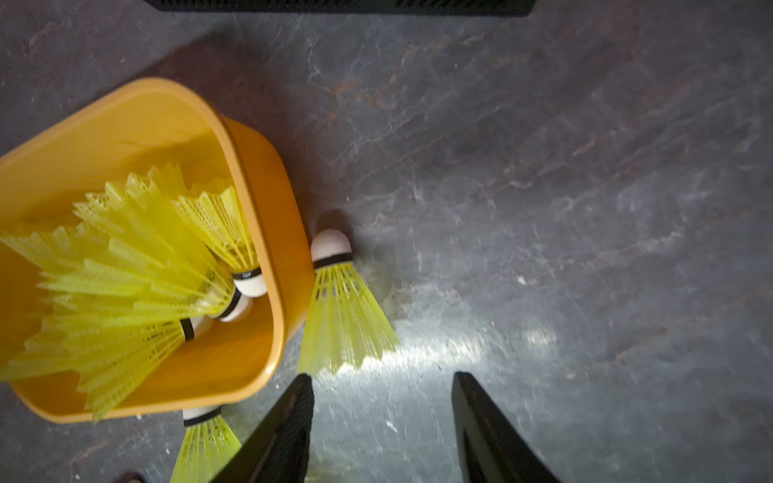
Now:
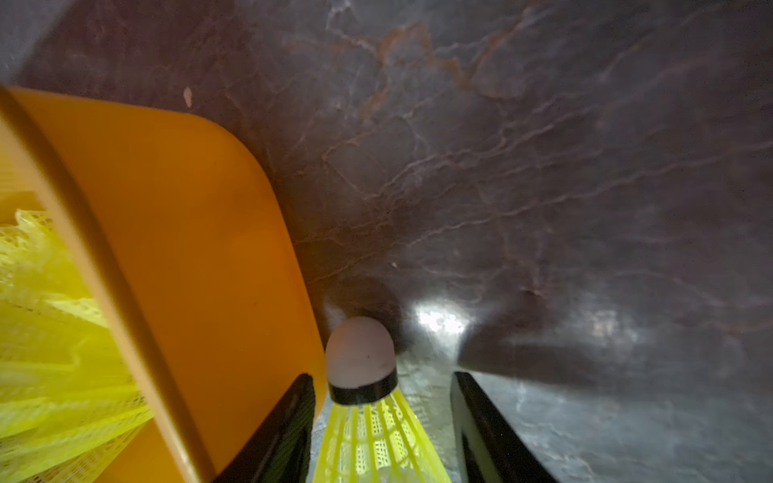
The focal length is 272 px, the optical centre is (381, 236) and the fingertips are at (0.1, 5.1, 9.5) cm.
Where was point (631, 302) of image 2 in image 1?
[453, 192]
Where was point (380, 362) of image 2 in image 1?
[343, 242]
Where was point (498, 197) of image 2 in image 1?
[392, 152]
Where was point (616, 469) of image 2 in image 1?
[468, 289]
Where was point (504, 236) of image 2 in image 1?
[398, 172]
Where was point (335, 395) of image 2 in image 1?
[316, 264]
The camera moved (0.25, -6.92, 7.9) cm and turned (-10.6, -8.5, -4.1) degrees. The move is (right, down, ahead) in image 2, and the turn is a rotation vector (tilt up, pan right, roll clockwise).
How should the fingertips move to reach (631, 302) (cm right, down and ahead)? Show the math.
Match in image 1: (453, 192)
Lens distortion: small
With the camera's turn undone = (453, 192) rotated by (10.6, 8.5, 4.1) degrees = (508, 142)
Parallax in y = 142 - 302 = -160 px
Pixels from centre = 142 - 236 = -94 px
Depth = (focal length · move down - pixels from centre · move ahead) / parallax = (272 · (-6.92) - (-94) · 7.9) / (-160) = (-1882.24 - (-742.6)) / (-160) = -1139.64 / (-160) = 7.1 cm
Right of the camera = (x - centre x) · depth / focal length = (631 - 381) · 7.1 / 272 = 6.5 cm
Down from the camera = (y - centre y) · depth / focal length = (302 - 236) · 7.1 / 272 = 1.7 cm
From the fingertips = (right, down, depth) - fingertips = (6.5, 1.7, 7.1) - (0.1, 5.1, 9.5) = (6.4, -3.4, -2.4) cm
Between the fingers? no
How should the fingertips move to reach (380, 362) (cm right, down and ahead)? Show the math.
Match in image 1: (343, 242)
Lens distortion: small
With the camera's turn undone = (343, 242) rotated by (10.6, 8.5, 4.1) degrees = (385, 190)
Parallax in y = 190 - 362 = -172 px
Pixels from centre = 190 - 236 = -46 px
Depth = (focal length · move down - pixels from centre · move ahead) / parallax = (272 · (-6.92) - (-46) · 7.9) / (-172) = (-1882.24 - (-363.4)) / (-172) = -1518.84 / (-172) = 8.8 cm
Right of the camera ≈ 0.0 cm
Down from the camera ≈ 3.8 cm
From the fingertips = (right, down, depth) - fingertips = (0.0, 3.8, 8.8) - (0.1, 5.1, 9.5) = (-0.1, -1.3, -0.7) cm
Between the fingers? maybe
